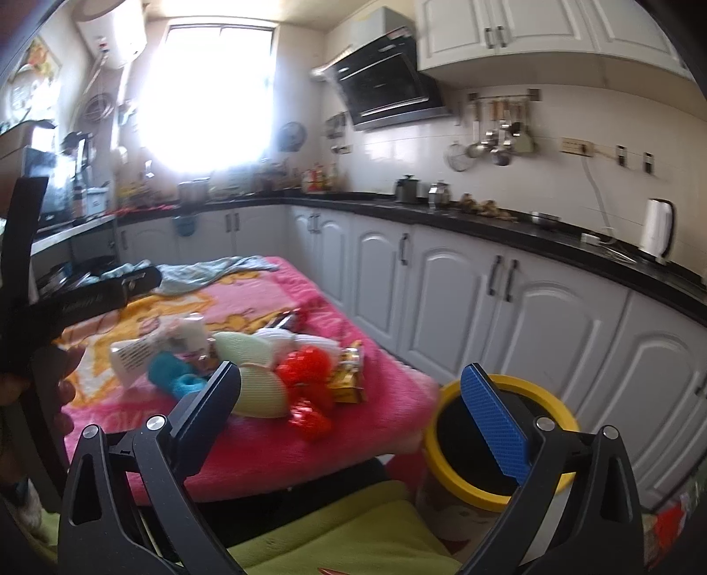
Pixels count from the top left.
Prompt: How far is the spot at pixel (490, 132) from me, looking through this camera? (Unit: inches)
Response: About 42.6 in.

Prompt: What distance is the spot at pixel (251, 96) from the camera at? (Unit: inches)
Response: Close to 72.9 in.

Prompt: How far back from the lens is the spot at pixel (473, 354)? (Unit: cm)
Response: Roughly 85.7 cm.

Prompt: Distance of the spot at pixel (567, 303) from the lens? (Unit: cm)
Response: About 55.3 cm from the camera.

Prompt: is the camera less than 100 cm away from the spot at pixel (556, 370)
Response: Yes

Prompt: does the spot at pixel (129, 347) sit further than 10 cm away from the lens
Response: Yes

